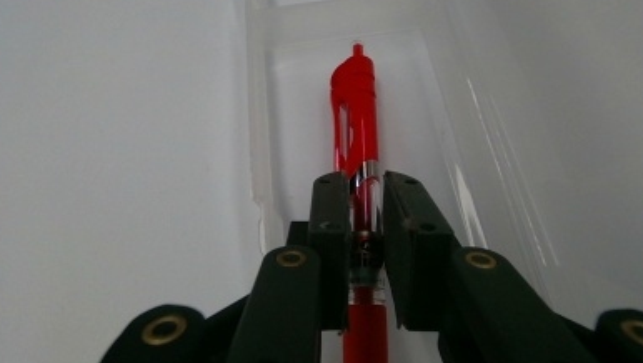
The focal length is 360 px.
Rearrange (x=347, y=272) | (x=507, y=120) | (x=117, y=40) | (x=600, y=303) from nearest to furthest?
(x=347, y=272) < (x=600, y=303) < (x=507, y=120) < (x=117, y=40)

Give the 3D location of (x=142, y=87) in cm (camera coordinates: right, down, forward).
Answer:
(-7.3, -3.8, 14.7)

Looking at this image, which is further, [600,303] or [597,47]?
[597,47]

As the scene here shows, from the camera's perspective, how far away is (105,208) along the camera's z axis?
127 millimetres

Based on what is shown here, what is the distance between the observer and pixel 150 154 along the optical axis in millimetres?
135

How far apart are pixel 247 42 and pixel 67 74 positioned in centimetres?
7.7

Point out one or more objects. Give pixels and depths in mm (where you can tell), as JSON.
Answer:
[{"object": "clear plastic case", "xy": [417, 67]}, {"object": "red pen", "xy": [355, 125], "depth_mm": 102}]

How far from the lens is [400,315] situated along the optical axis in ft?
0.253

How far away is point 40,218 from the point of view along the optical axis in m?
0.128

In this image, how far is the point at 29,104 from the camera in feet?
0.487

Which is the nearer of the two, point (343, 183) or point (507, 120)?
point (343, 183)

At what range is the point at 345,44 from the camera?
148 mm

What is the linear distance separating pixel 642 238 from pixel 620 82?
0.198 ft

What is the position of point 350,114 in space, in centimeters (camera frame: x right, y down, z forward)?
(0.9, -2.0, 10.6)

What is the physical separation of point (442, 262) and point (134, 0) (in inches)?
7.01

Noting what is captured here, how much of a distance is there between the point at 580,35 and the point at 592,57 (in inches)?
0.44

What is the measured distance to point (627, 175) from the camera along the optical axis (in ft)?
0.387

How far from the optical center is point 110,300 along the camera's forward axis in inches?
4.54
